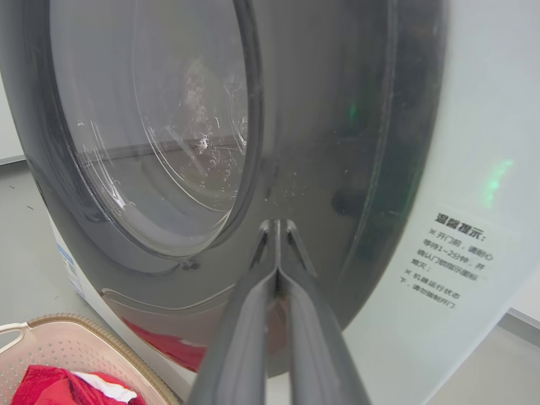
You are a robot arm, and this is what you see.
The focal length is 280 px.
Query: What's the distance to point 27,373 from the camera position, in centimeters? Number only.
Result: 35.5
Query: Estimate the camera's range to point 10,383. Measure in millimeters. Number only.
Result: 342
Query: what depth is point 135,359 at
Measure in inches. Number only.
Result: 13.4
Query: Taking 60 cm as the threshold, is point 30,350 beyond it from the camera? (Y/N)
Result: N
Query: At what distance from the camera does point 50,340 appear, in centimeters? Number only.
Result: 36.9
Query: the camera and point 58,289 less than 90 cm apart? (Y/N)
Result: Y
